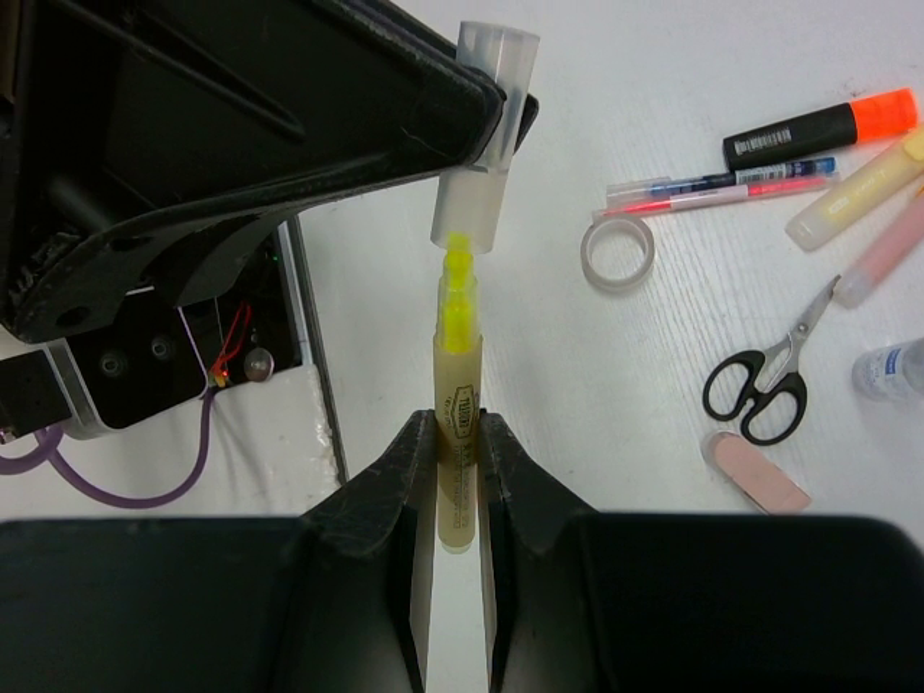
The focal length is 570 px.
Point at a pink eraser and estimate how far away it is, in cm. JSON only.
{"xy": [752, 472], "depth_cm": 32.8}
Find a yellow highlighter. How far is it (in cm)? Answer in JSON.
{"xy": [456, 340], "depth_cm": 11.9}
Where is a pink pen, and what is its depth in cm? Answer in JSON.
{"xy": [890, 249], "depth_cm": 33.6}
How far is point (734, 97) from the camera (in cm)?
38.4
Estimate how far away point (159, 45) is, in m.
0.102
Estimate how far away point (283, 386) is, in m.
0.477
